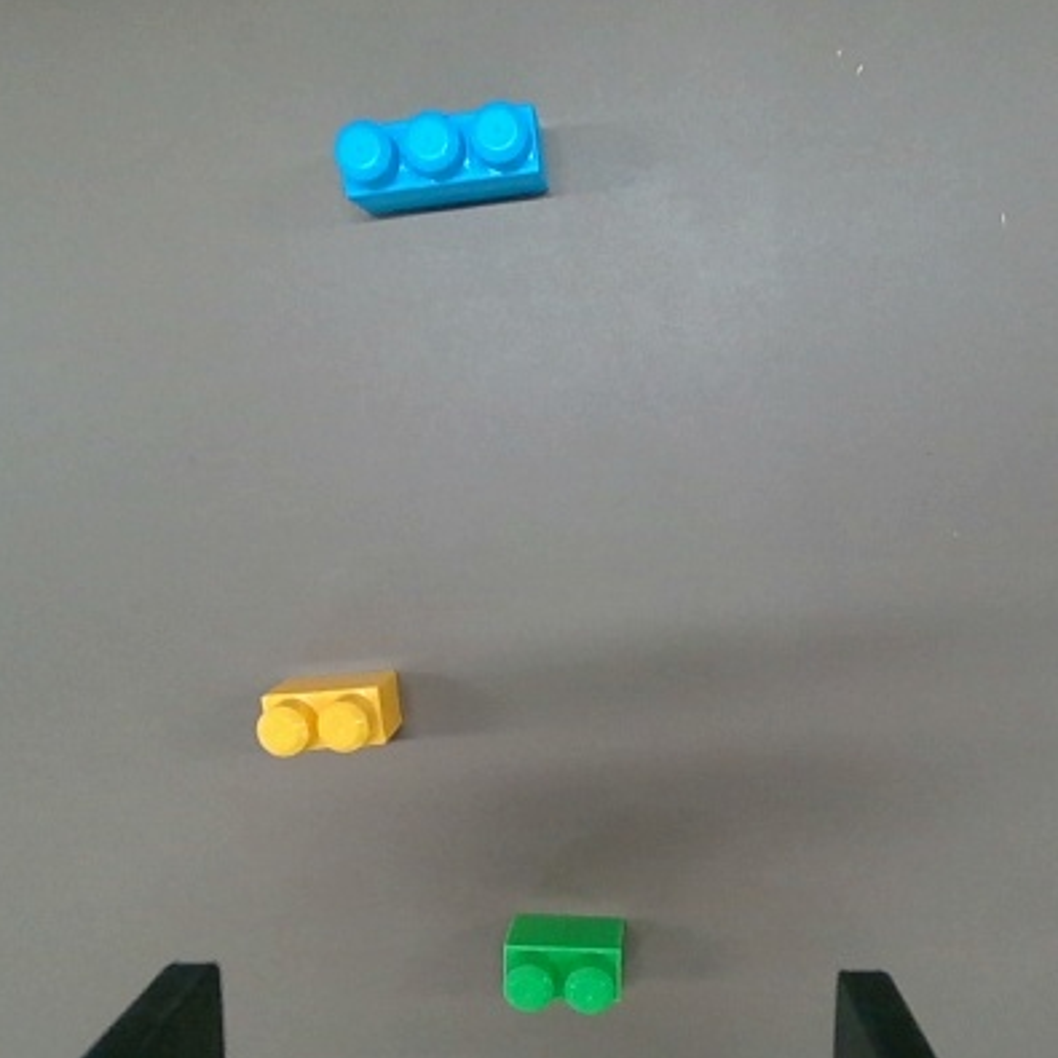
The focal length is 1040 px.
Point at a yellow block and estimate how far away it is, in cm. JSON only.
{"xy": [320, 713], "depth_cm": 52.1}
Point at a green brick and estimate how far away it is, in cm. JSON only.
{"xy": [566, 960], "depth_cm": 54.6}
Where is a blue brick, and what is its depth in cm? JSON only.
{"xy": [435, 159], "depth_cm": 47.7}
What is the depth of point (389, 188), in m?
0.494
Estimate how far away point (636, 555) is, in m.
0.552
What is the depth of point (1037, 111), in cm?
50.7
